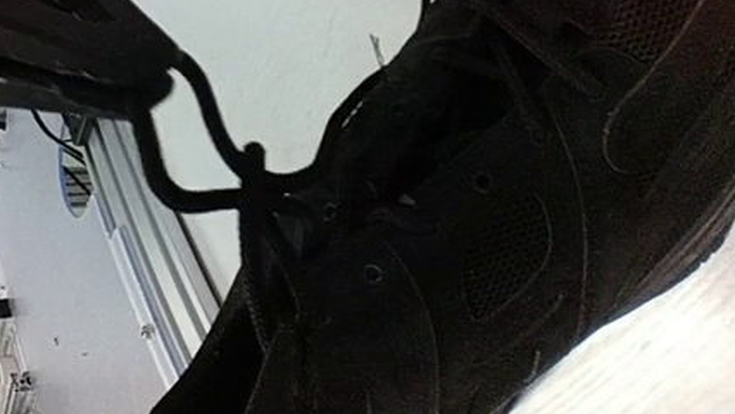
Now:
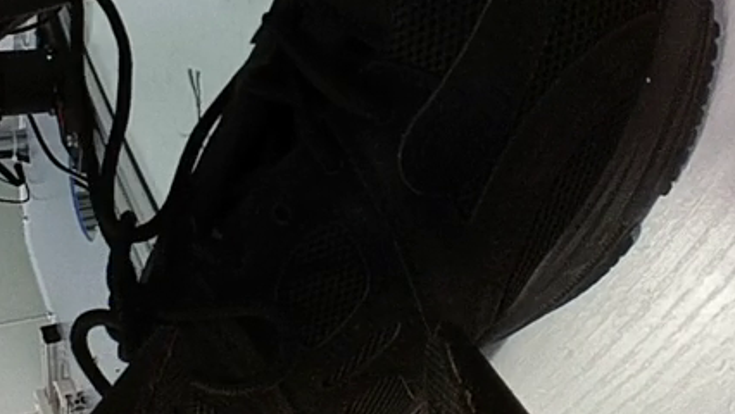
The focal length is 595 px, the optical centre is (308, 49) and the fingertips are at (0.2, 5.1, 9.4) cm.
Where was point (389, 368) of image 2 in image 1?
[535, 343]
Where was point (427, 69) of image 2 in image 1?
[638, 58]
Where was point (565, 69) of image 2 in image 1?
out of view
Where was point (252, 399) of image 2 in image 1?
[409, 373]
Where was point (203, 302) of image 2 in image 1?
[386, 268]
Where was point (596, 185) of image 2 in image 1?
[732, 178]
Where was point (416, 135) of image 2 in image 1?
[622, 115]
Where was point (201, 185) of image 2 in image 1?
[377, 153]
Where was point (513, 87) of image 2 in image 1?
[703, 81]
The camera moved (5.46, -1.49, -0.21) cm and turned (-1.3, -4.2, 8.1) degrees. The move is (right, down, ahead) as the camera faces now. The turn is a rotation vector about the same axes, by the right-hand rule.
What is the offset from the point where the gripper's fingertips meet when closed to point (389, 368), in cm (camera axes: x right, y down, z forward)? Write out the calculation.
Same point in image 1: (535, 343)
Lens distortion: too large to triangulate
Depth by eye ≈ 12.4 cm
Right of the camera ≈ 1.9 cm
Down from the camera ≈ 7.4 cm
Offset = (right, down, depth) − fingertips = (1.9, 7.4, 12.4) − (0.2, 5.1, 9.4) = (1.7, 2.3, 3.0) cm
Is that point where the fingertips would close? no
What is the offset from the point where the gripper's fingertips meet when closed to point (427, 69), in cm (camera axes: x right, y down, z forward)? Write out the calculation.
Same point in image 1: (638, 58)
Lens distortion: too large to triangulate
Depth by eye ≈ 10.8 cm
Right of the camera = (x − centre x) × depth ÷ focal length = (427 − 308) × 10.8 ÷ 595 = 2.2 cm
Down from the camera = (y − centre y) × depth ÷ focal length = (69 − 49) × 10.8 ÷ 595 = 0.4 cm
Offset = (right, down, depth) − fingertips = (2.2, 0.4, 10.8) − (0.2, 5.1, 9.4) = (2.0, -4.7, 1.4) cm
Is that point where the fingertips would close? no
